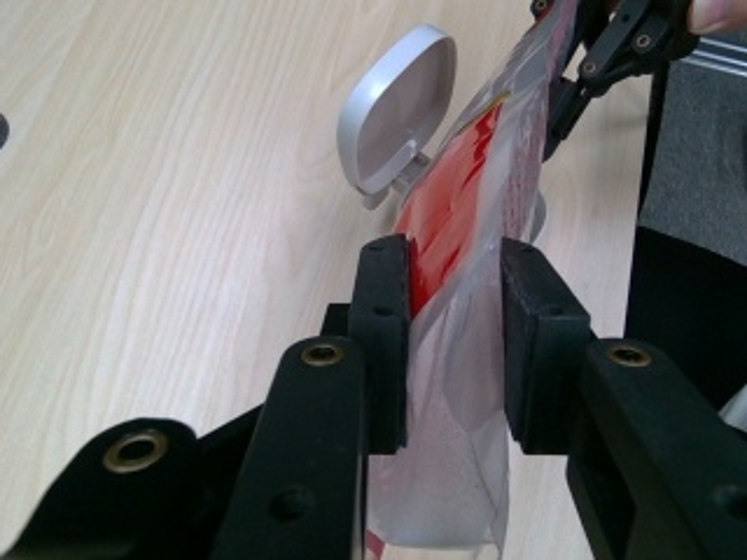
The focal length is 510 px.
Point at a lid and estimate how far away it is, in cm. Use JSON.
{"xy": [398, 101], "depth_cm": 22.5}
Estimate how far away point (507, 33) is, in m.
0.436
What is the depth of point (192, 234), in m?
0.372
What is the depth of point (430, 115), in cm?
26.6
